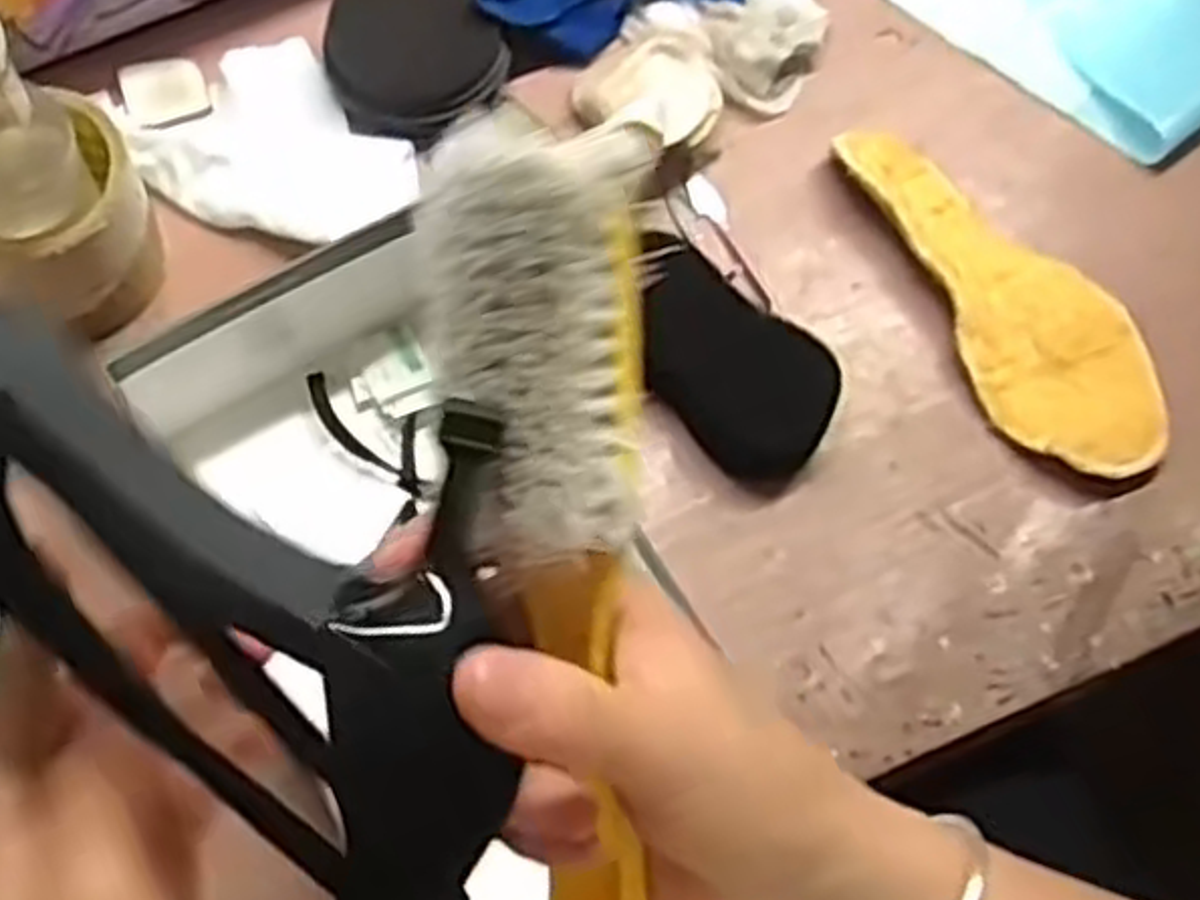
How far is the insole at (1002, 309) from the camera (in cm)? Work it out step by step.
Edge pixels: (911, 146), (1114, 488)
Physical size ≈ 18.8 cm
Size in pixels = sqrt((1114 - 911)^2 + (488 - 146)^2) = 398 px
Focal length ≈ 1290 px
Depth = focal length * physical size / size in pixels = 1290 * 18.8 / 398 = 60.9 cm
